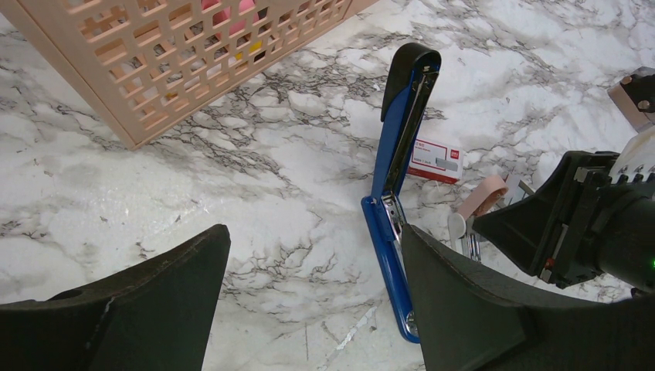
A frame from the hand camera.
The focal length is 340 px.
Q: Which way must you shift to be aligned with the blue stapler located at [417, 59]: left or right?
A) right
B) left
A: A)
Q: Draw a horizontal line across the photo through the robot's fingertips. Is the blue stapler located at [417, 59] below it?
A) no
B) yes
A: A)
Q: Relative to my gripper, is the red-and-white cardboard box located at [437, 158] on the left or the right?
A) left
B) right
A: B)
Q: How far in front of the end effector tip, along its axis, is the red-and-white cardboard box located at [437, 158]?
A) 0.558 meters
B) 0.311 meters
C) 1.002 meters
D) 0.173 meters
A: D)
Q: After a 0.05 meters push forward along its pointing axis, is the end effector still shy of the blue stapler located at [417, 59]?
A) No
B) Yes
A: B)
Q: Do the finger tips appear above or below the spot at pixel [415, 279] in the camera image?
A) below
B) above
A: B)
